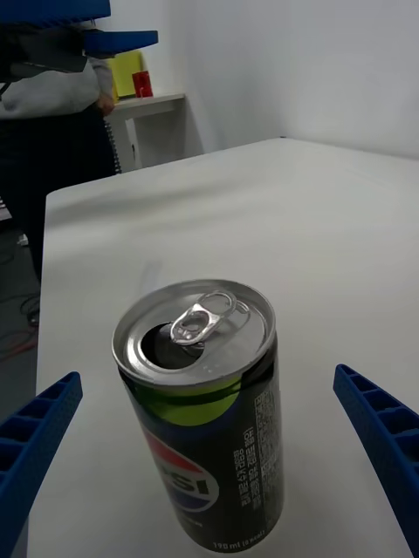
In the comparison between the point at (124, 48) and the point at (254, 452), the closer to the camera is the point at (254, 452).
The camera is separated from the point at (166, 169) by 76.3 cm.
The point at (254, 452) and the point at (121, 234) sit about 39.6 cm from each other.
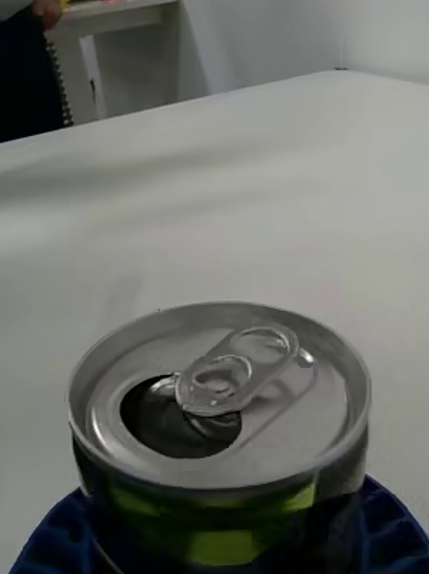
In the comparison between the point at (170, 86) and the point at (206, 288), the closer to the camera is the point at (206, 288).
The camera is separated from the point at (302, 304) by 31.0 cm.
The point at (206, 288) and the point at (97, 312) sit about 6.6 cm from each other.
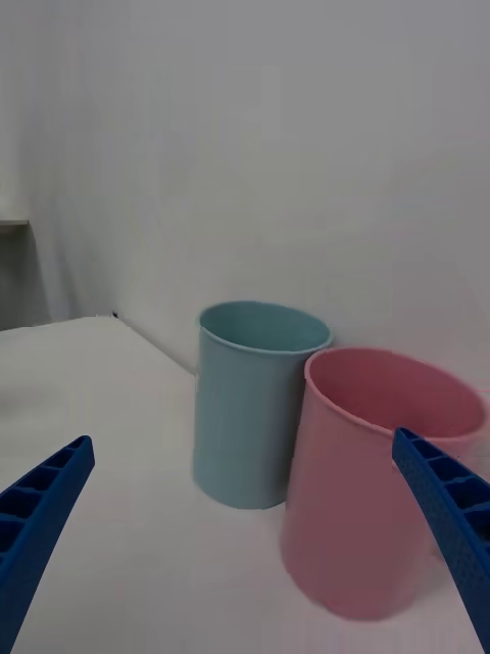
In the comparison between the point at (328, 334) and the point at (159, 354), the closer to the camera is the point at (328, 334).
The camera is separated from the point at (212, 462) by 49.1 cm.
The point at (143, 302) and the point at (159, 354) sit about 14.2 cm from each other.
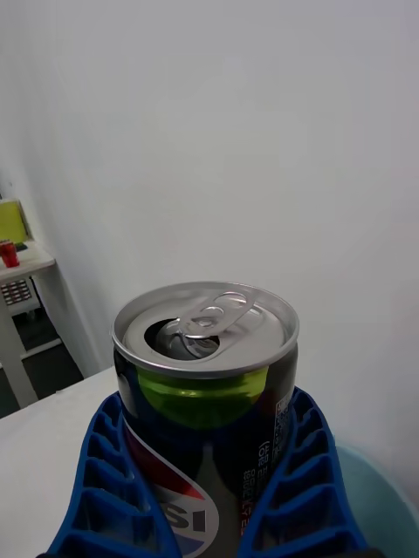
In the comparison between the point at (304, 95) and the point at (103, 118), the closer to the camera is the point at (304, 95).
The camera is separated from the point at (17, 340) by 169.3 cm.
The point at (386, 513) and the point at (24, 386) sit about 163.4 cm from each other.
